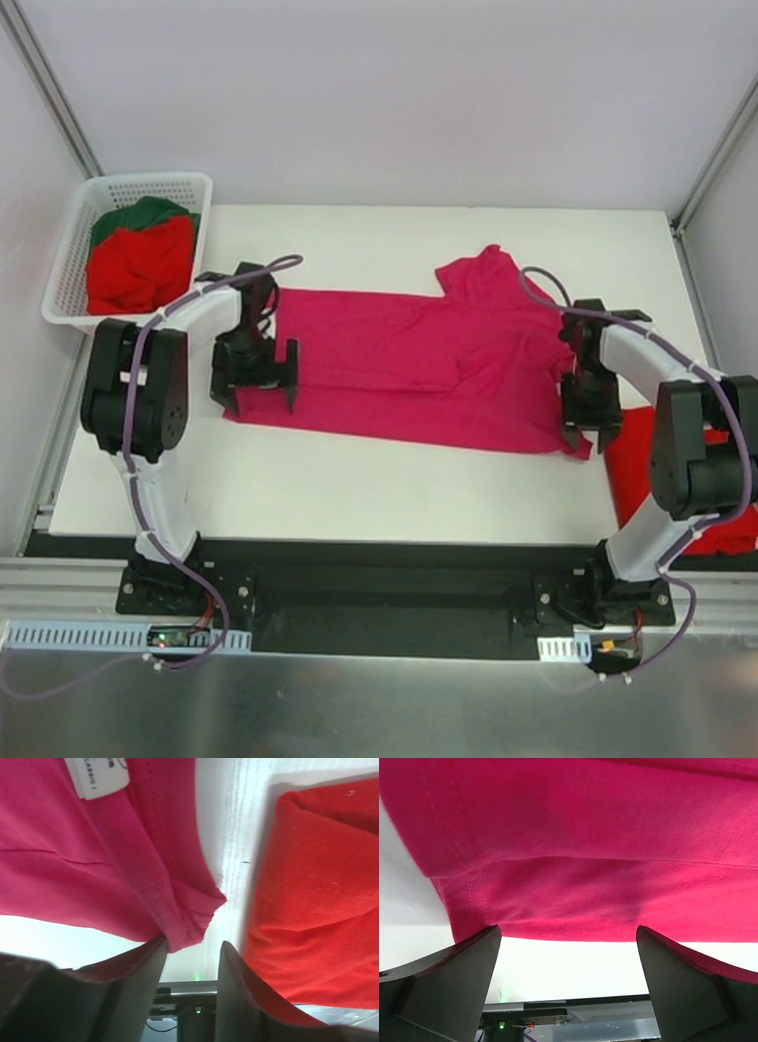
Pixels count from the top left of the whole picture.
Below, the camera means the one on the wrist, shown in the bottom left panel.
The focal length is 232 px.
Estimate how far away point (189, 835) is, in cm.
10.6
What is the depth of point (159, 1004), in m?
0.297
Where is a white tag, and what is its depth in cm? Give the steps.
Position in the image: (97, 776)
Opposite edges: (71, 778), (129, 778)
Size in pixels = 129 - 71 = 58 px
Real size ≈ 1.9 cm
Depth = focal length × real size / size in pixels = 232 × 1.9 / 58 = 7.6 cm
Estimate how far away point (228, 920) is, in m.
0.172
